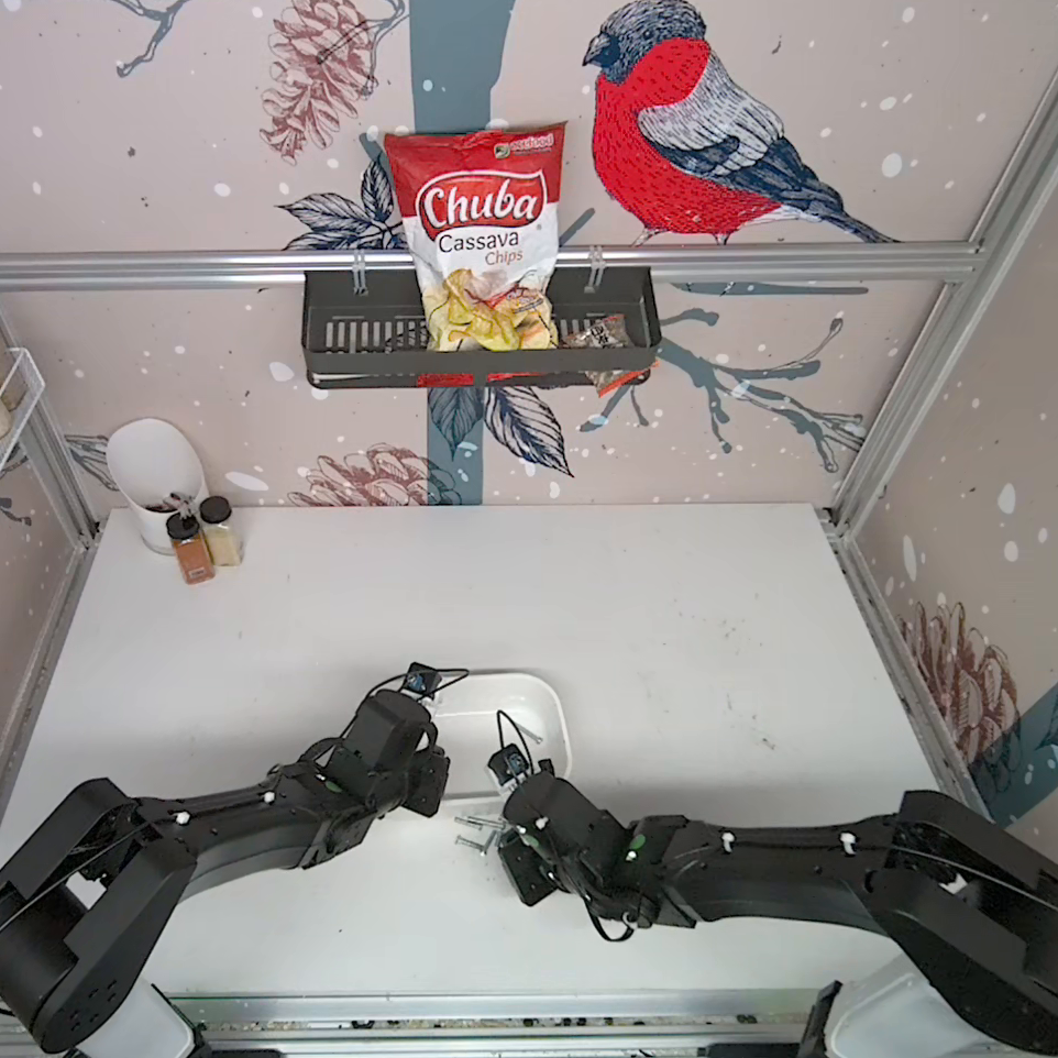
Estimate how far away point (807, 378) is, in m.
1.13
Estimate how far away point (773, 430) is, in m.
1.20
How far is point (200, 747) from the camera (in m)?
1.00
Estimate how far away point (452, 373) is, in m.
0.90
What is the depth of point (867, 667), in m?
1.07
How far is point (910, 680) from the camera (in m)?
1.10
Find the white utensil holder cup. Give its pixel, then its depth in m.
(154, 464), 1.129 m
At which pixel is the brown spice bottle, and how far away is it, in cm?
(196, 562), 112.9 cm
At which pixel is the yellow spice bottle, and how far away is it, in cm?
(219, 528), 112.1 cm
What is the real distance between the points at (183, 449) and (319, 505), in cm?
23.1
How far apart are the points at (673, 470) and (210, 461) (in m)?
0.71
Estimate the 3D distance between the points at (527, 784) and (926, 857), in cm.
33.2
